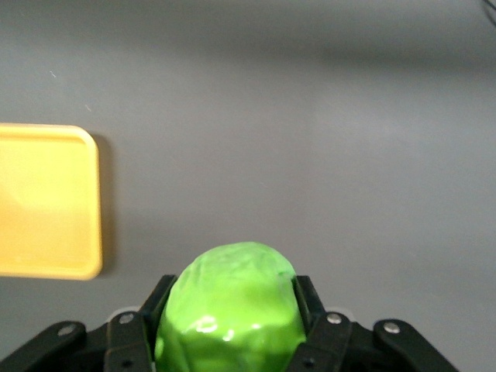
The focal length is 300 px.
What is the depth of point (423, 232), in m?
0.527
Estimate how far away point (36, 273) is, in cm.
54.6
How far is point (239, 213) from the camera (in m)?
0.533
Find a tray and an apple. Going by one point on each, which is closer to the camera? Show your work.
Tray: at (46, 201), depth ≈ 53.9 cm
Apple: at (231, 310), depth ≈ 11.6 cm
Compare the depths: 11.6 < 53.9
Closer to the camera: apple
